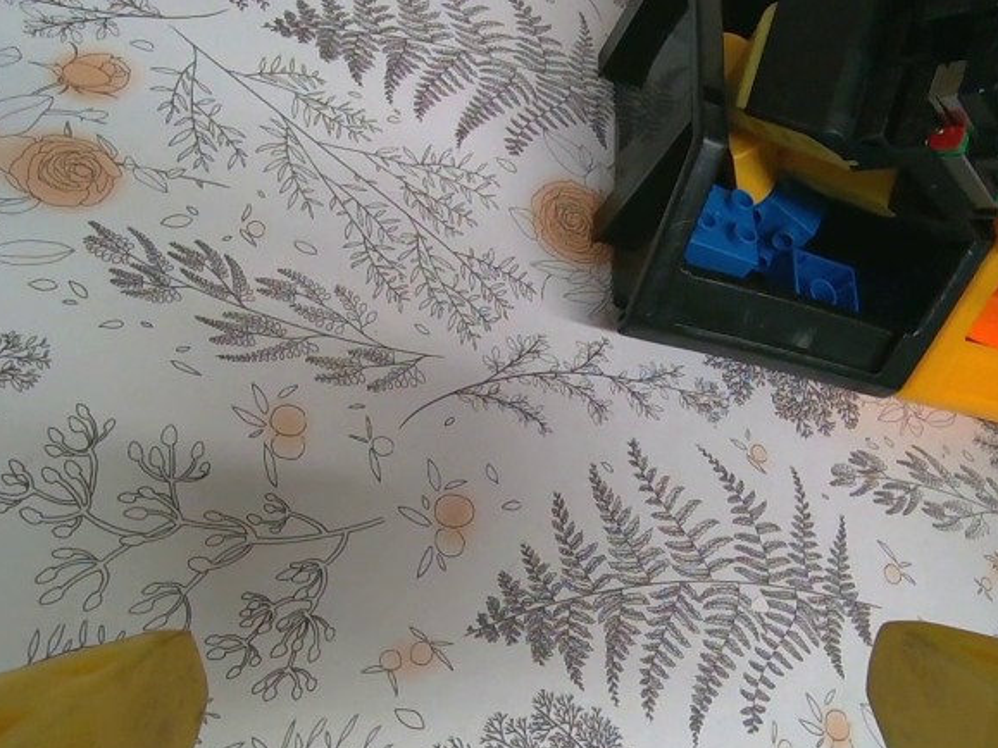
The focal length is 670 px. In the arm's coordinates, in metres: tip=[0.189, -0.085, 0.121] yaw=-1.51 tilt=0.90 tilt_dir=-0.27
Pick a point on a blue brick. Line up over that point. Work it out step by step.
Blue brick: pixel (726, 236)
Where the gripper would land: (388, 670)
Error right in the picture ≈ 0.099 m
Error up in the picture ≈ 0.138 m
Picture right, in the arm's axes = (cos(yaw), sin(yaw)) = (cos(-1.51), sin(-1.51)) = (0.061, -0.998)
Picture up, in the arm's axes = (-sin(yaw), cos(yaw)) = (0.998, 0.061)
Move = error right · picture right + error up · picture up = 0.099 · (0.061, -0.998) + 0.138 · (0.998, 0.061) = (0.144, -0.090) m
Target = tip + move = (0.189, -0.085) + (0.144, -0.090) = (0.333, -0.175) m
Distance to move = √(0.144² + (-0.090)²) = 0.170 m
Lined up before moving (within 0.02 m)? 0.170 ≥ 0.02, so no
